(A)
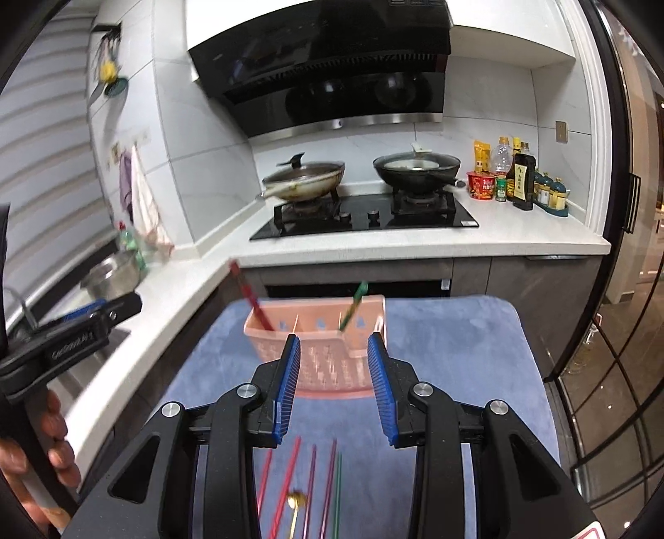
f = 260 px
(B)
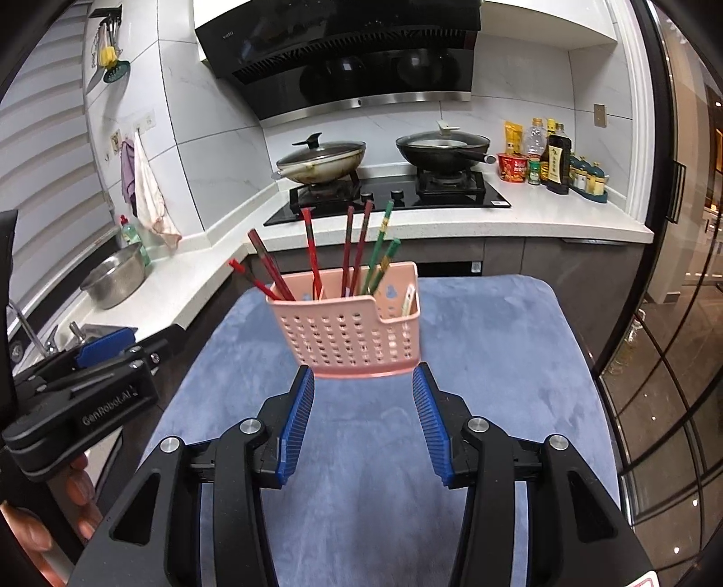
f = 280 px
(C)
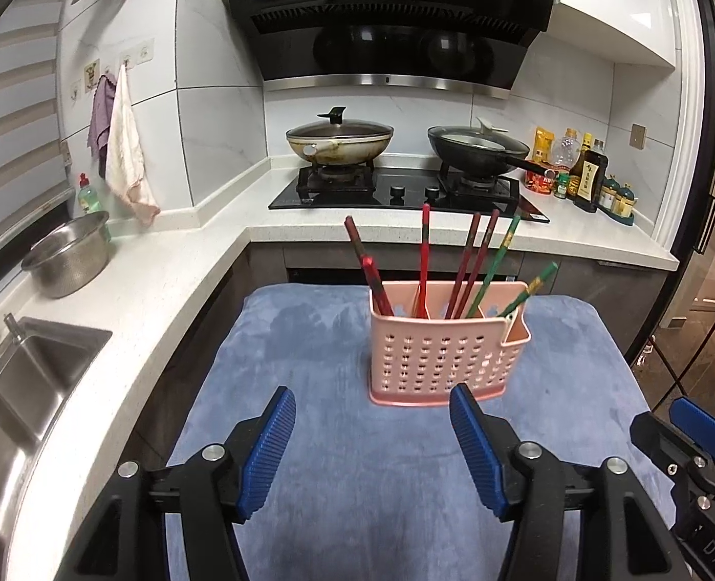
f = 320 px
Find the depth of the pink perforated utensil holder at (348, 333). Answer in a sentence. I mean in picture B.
The distance from the camera to the pink perforated utensil holder at (348, 333) is 0.348 m.
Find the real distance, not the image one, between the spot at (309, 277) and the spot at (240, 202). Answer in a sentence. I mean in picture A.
A string stretched from the spot at (309, 277) to the spot at (240, 202) would measure 0.567 m.
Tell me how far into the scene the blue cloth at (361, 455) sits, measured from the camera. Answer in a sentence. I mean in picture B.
Along the camera's viewing axis, the blue cloth at (361, 455) is 0.306 m out.
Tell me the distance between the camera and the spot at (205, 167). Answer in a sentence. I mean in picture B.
Measured from the camera, the spot at (205, 167) is 0.733 m away.
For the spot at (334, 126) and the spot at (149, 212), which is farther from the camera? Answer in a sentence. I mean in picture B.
Between the spot at (334, 126) and the spot at (149, 212), the one lying at greater depth is the spot at (334, 126).
